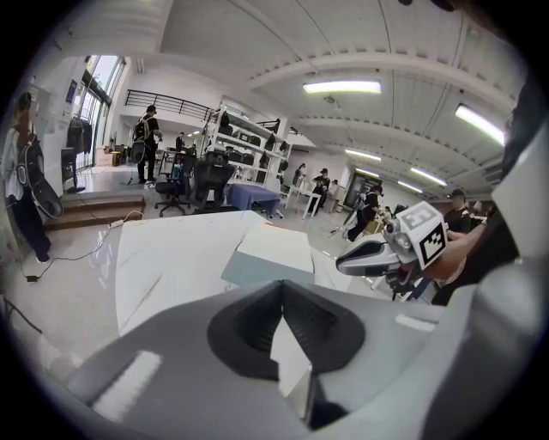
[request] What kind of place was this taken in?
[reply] It looks like a large indoor workshop or lab with a high white ceiling and several people around.
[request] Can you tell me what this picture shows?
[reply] A wide-angle gripper view shows a white table with a pale box-shaped object on it, another gripper with a black-and-white square marker on the right, and people working in the room behind.
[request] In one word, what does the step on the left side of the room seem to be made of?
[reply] Wood
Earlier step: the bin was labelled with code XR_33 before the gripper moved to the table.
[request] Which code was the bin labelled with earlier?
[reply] The bin was labelled with code XR_33.
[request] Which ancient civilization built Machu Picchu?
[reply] The Inca
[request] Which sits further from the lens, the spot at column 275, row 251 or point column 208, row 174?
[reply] point column 208, row 174
